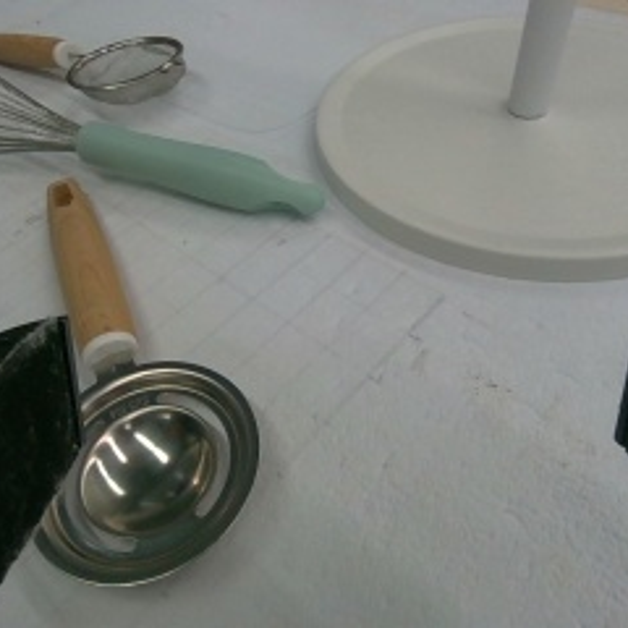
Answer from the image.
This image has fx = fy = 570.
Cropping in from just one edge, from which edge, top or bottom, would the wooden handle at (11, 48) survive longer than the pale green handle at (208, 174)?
Bottom.
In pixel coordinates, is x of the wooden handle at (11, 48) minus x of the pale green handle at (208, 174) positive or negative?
Negative.
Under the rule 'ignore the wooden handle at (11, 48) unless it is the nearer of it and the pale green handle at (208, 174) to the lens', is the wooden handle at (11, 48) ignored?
Yes.
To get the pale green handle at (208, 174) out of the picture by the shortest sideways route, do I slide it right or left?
Left.
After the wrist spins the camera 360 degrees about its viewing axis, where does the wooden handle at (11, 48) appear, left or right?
Left.
